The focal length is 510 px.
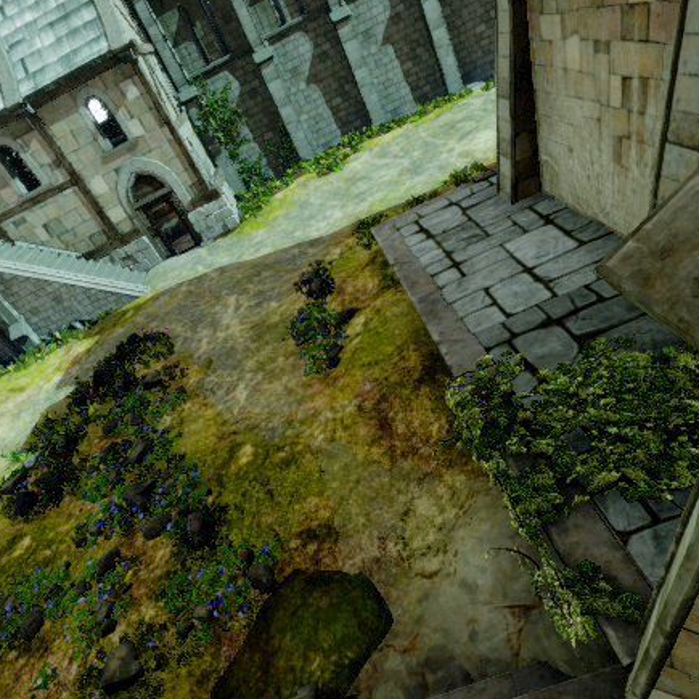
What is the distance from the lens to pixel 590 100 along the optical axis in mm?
8059

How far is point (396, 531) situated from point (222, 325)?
30.2 ft

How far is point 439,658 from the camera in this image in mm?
5680

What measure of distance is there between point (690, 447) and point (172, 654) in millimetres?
6859

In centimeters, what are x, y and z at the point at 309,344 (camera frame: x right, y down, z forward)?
(-94, -12, 1175)

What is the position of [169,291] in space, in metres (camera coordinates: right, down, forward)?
(-6.76, -2.17, 18.87)

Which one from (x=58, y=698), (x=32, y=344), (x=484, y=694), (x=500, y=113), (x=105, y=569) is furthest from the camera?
(x=32, y=344)

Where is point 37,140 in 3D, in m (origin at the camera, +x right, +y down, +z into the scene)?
(-11.76, -7.87, 18.61)

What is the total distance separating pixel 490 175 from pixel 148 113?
1353 cm

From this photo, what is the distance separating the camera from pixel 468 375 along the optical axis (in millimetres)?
7437

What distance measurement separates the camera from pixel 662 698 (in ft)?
10.3

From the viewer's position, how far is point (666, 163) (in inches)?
247

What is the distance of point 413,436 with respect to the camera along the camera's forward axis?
8268 mm

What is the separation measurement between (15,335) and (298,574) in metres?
17.4

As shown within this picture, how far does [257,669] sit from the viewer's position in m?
6.32

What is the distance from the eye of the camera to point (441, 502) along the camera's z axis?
23.6ft

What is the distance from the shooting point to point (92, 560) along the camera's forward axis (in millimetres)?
9192

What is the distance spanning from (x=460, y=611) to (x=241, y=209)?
762 inches

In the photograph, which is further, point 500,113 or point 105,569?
point 500,113

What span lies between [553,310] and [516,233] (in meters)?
2.68

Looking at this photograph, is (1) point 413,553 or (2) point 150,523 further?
(2) point 150,523

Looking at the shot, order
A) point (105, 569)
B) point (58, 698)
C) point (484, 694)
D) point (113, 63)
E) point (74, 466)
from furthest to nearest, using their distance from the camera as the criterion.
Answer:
point (113, 63), point (74, 466), point (105, 569), point (58, 698), point (484, 694)

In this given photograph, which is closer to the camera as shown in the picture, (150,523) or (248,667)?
(248,667)
